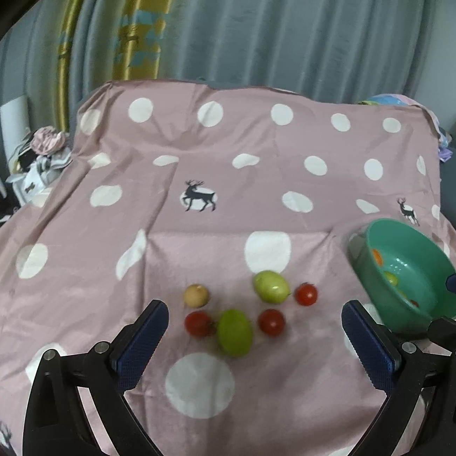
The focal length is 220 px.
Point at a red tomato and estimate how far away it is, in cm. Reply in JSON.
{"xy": [270, 320], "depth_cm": 21.4}
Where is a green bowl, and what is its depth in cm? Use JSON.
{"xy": [422, 268], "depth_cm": 31.9}
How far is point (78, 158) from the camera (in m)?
0.37
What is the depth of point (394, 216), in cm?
49.9
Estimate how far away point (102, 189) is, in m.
0.34
